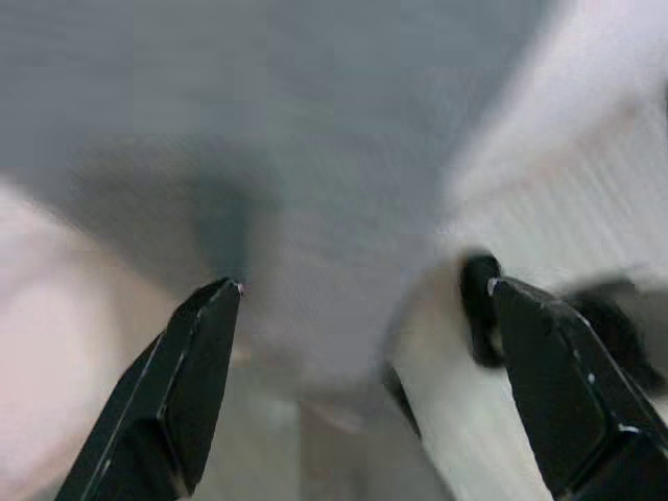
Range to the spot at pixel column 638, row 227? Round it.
26 in
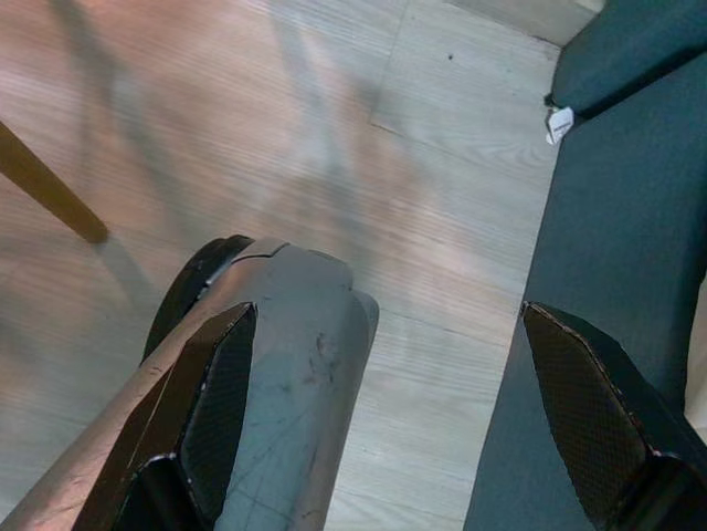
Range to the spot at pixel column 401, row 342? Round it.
22 in
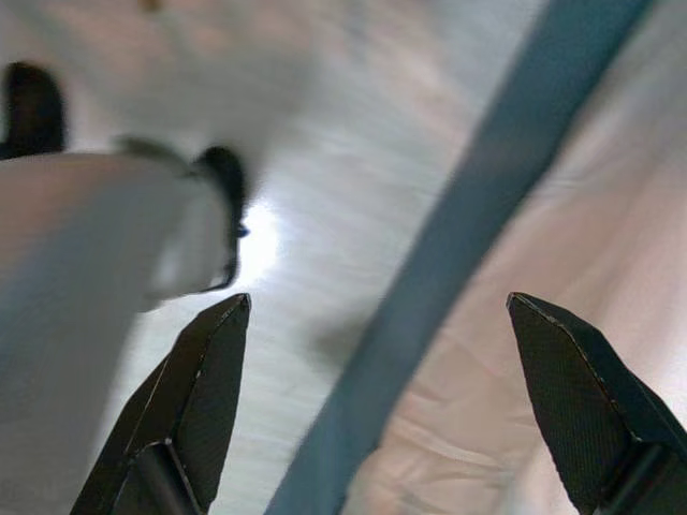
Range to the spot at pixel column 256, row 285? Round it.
28 in
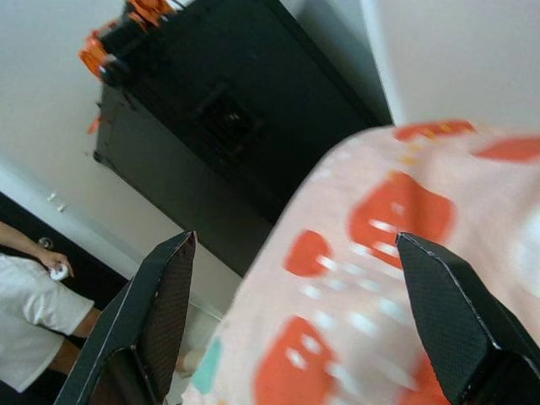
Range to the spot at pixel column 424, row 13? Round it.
14 in
